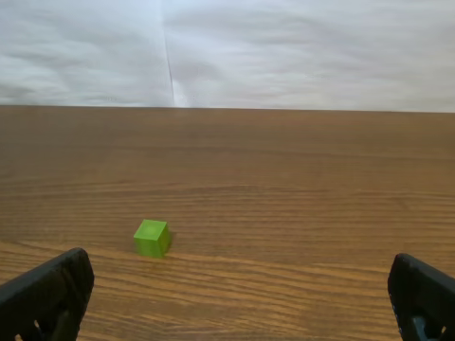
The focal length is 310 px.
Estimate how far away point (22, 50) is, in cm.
63.3
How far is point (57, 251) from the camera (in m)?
0.332
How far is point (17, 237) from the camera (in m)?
0.352
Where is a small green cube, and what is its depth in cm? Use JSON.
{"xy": [152, 236], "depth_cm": 31.4}
